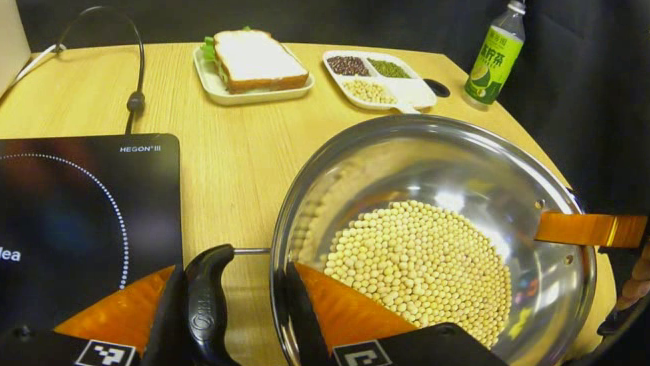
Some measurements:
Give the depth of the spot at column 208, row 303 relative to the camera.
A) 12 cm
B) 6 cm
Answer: A
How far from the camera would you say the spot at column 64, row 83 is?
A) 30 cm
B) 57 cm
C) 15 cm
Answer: A
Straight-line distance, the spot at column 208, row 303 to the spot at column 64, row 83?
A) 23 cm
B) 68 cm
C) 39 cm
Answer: C
